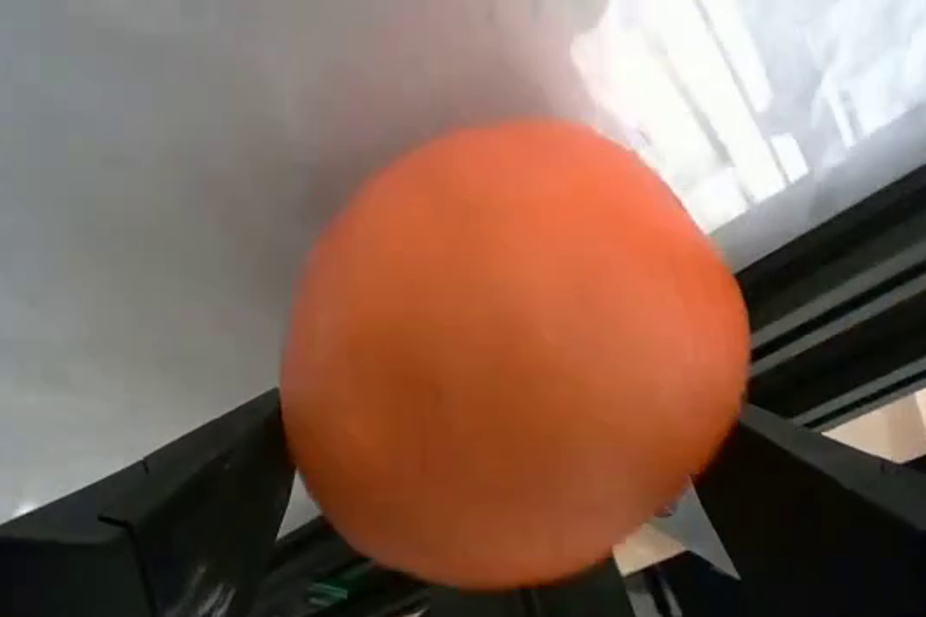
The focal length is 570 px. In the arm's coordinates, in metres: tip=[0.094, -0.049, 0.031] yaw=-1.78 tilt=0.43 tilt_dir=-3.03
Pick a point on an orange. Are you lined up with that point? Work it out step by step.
Orange: at (517, 349)
Where the gripper would land: (449, 269)
Gap right in the image ≈ -0.004 m
Gap up in the image ≈ 0.042 m, after correcting for the viewing angle (in raw pixels, the point is below the landing spot)
Image right, in the arm's axes = (cos(yaw), sin(yaw)) = (cos(-1.78), sin(-1.78)) = (-0.208, -0.978)
Image up, in the arm's axes = (-sin(yaw), cos(yaw)) = (0.978, -0.208)
Move = gap right · image right + gap up · image up = -0.004 · (-0.208, -0.978) + 0.042 · (0.978, -0.208) = (0.042, -0.005) m
New position = tip + move = (0.094, -0.049) + (0.042, -0.005) = (0.136, -0.054) m
Distance to move = √(0.042² + (-0.005)²) = 0.042 m
Lined up (within 0.02 m)? 0.042 ≥ 0.02, so no
